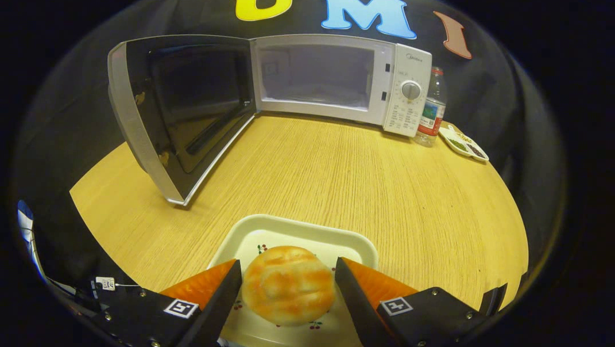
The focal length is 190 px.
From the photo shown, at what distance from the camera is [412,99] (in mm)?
302

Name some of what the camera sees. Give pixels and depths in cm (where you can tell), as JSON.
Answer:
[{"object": "plastic water bottle", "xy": [432, 110]}, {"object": "wooden table", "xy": [352, 176], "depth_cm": 27.2}, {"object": "cream tray", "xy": [295, 227], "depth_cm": 17.9}, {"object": "small white dish", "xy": [463, 142]}, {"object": "round orange-and-cream bun", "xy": [287, 286], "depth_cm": 10.6}, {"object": "white microwave", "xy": [408, 90], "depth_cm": 29.2}]

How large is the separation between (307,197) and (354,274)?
0.135 metres

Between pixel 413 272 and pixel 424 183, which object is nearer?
pixel 413 272

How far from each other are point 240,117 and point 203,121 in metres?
0.123

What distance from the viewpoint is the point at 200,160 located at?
8.88 inches

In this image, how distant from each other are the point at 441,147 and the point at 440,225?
10.96 inches

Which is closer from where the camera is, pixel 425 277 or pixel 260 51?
pixel 425 277

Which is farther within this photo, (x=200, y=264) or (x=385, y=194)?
(x=385, y=194)

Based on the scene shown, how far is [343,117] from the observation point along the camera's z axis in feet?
1.304

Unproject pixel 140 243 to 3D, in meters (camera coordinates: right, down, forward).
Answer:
(-0.220, 0.101, 0.159)

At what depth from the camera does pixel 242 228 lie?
17.8 cm

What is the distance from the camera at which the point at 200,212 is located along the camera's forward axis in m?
0.208

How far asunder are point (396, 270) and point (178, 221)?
10.55 inches

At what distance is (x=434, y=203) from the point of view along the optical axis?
233mm

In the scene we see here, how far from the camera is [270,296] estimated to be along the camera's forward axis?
0.333 ft

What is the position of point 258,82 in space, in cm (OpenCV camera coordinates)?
(-10.6, -24.2, 37.3)

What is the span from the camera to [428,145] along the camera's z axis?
14.57 inches
